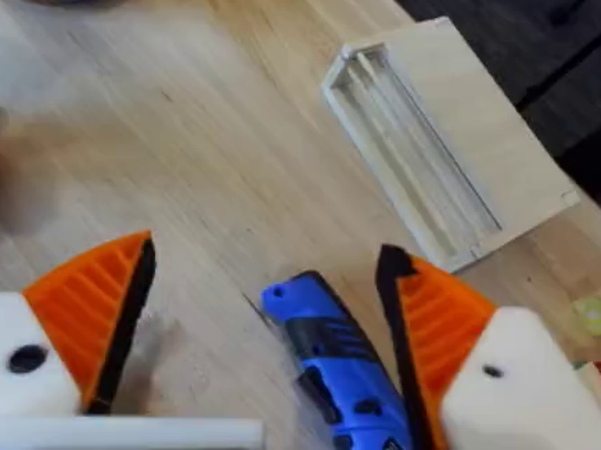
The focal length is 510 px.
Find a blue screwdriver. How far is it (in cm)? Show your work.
Position in the image: (344, 375)
Opposite edges: (313, 402), (381, 363)
Span in pixels = sqrt((381 - 313)**2 + (402 - 363)**2) = 78 px
Real span ~ 4.7 cm
Depth = focal length * real span / span in pixels = 510 * 4.7 / 78 = 30.7 cm
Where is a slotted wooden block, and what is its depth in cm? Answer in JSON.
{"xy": [443, 137], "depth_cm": 37.1}
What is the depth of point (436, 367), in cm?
12.8
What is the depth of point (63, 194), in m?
0.332
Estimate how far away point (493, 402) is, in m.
0.111
